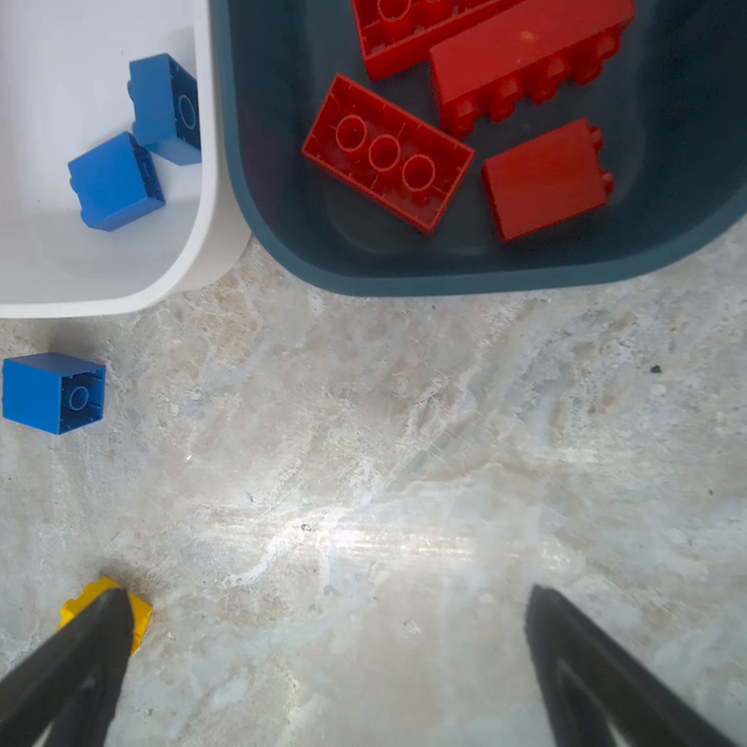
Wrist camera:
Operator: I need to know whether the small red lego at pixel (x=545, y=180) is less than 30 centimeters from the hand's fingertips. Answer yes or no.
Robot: Yes
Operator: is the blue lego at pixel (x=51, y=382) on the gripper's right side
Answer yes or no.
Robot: No
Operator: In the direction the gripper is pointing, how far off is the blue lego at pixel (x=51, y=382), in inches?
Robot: Looks like 5.3 inches.
